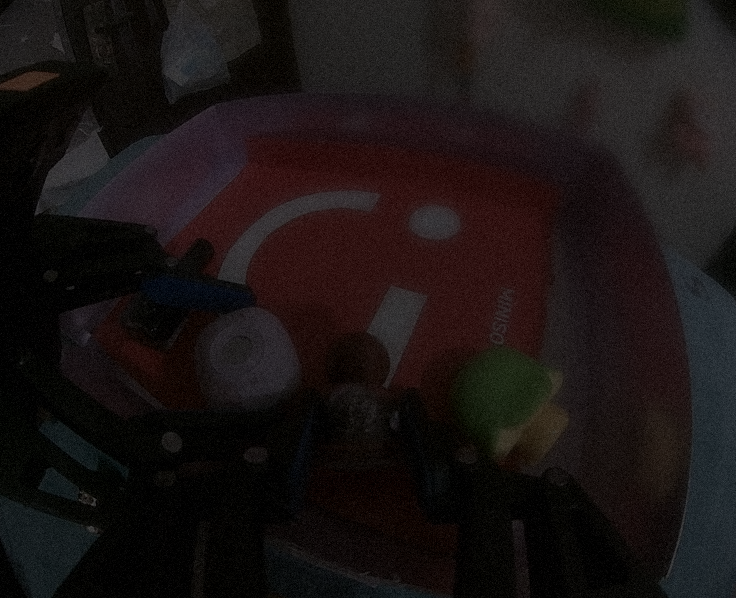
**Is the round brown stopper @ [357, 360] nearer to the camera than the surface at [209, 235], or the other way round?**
round brown stopper @ [357, 360]

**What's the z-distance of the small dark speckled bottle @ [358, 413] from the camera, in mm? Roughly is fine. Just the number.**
98

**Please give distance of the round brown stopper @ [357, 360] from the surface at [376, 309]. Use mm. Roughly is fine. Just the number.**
45

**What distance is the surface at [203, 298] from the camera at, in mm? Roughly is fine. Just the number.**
136

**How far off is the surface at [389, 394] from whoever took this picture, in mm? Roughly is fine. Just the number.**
108

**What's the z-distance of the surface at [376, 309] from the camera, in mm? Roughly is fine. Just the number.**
157

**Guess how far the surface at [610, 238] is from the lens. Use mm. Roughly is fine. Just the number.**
130

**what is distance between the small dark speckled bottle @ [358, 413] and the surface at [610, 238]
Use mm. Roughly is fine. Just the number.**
157

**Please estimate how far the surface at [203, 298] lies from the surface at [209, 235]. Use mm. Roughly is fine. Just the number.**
89

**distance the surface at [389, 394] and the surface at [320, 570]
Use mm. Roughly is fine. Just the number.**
79

